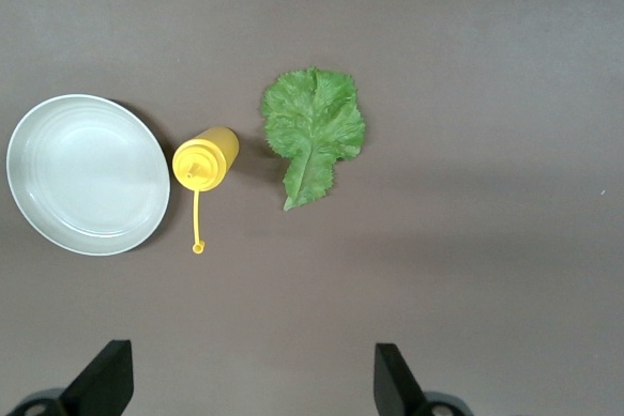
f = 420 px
[request] If this photo were printed as a transparency, would the yellow squeeze bottle at (201,163) appear on the right or left when viewed face-down?
[reply] Right
[request] From the wrist camera's view, if the gripper slides right, is it moving toward or away from the leaf?
[reply] Toward
[request] Which half of the photo could you skip when looking for the yellow squeeze bottle at (201,163), right or left?
[reply] Right
